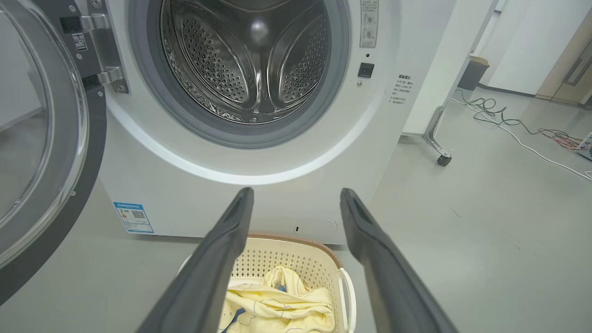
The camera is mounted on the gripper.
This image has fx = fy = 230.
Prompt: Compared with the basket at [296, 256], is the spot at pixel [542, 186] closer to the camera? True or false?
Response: False

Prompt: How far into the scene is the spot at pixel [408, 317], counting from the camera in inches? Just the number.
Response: 2.2

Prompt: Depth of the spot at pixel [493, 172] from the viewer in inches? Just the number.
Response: 42.8

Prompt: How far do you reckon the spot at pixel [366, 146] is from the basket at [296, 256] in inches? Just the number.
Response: 10.8

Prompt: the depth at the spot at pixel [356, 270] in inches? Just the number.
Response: 23.0

